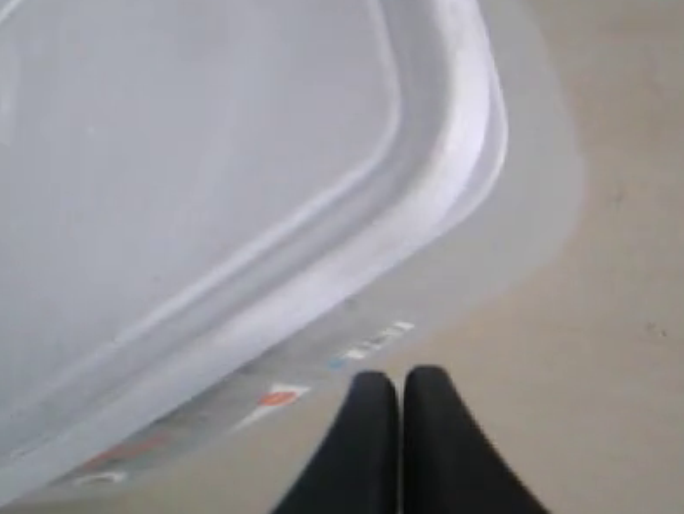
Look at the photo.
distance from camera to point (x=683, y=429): 17 centimeters
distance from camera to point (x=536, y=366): 19 centimeters
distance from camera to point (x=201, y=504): 24 centimeters
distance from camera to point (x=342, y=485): 9 centimeters
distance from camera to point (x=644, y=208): 18 centimeters
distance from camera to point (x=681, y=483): 16 centimeters
